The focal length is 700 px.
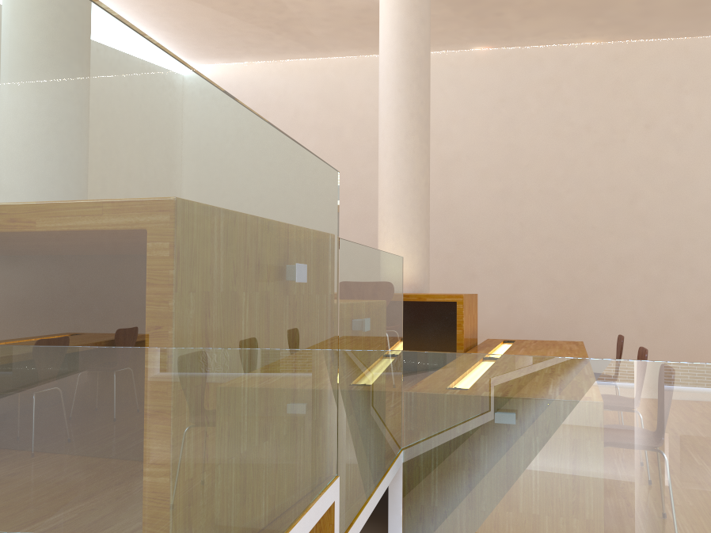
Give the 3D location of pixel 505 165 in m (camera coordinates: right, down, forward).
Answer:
(1.52, -1.03, 7.12)

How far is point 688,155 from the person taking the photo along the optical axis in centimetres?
664

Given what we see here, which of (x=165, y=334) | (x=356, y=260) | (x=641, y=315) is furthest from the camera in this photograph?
(x=641, y=315)

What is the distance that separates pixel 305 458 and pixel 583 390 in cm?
143

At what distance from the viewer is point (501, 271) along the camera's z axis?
7.10m

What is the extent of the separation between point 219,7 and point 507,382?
5.01 m

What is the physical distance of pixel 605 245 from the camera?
6826 millimetres

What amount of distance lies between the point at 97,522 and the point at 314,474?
871 mm

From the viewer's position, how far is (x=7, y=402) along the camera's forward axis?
591 mm

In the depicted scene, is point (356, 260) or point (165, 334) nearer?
point (165, 334)

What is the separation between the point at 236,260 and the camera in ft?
3.60

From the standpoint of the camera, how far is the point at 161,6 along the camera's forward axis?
6.42 m

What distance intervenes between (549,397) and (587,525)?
1.54 ft

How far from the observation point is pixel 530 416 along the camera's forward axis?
2.62 m

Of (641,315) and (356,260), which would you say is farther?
(641,315)

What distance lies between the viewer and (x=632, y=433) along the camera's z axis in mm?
2496

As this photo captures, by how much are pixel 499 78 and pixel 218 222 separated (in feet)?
21.7

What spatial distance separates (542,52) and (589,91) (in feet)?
2.01

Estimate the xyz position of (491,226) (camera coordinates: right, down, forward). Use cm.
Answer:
(138, -40, 714)

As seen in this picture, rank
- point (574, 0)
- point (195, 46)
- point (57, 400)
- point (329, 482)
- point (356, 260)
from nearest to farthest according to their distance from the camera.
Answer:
1. point (57, 400)
2. point (329, 482)
3. point (356, 260)
4. point (574, 0)
5. point (195, 46)

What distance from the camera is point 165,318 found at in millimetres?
868

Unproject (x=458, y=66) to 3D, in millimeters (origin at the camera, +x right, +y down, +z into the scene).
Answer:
(1072, -2078, 7290)

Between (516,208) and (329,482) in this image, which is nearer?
(329,482)
